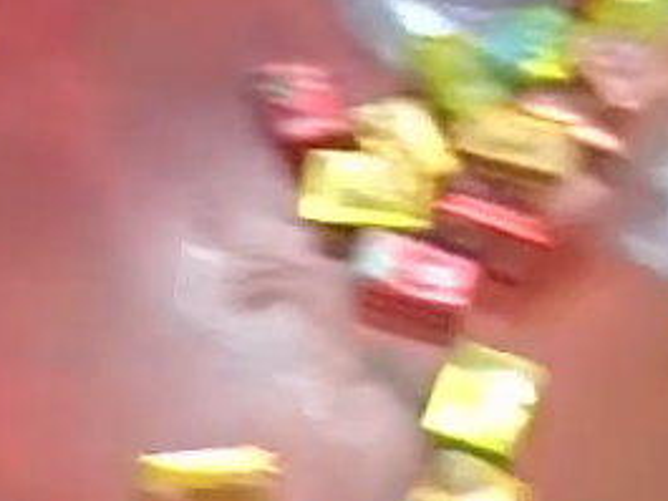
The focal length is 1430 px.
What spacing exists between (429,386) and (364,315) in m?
0.025

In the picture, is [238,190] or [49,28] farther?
[49,28]

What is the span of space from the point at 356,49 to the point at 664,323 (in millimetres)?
107

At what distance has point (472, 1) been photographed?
0.378 m

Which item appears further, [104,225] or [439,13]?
[439,13]

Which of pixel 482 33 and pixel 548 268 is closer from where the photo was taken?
pixel 548 268

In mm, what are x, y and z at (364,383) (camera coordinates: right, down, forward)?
(6, 28, 301)

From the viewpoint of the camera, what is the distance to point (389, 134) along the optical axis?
0.336 meters

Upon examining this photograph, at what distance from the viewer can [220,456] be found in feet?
0.914

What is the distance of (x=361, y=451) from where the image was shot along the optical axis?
29.0cm

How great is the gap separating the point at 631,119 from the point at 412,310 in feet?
0.225

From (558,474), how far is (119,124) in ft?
0.470

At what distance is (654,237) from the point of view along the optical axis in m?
0.321

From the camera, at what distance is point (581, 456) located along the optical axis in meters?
0.285

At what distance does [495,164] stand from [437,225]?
1.8cm

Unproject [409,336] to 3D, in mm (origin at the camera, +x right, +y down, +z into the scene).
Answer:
(16, 19, 311)

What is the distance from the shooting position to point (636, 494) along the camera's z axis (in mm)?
281

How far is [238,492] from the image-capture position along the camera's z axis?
276 mm

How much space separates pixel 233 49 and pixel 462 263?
0.091m

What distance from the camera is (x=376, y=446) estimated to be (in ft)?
0.955

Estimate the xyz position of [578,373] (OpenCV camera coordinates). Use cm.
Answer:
(5.1, 2.6, 29.8)
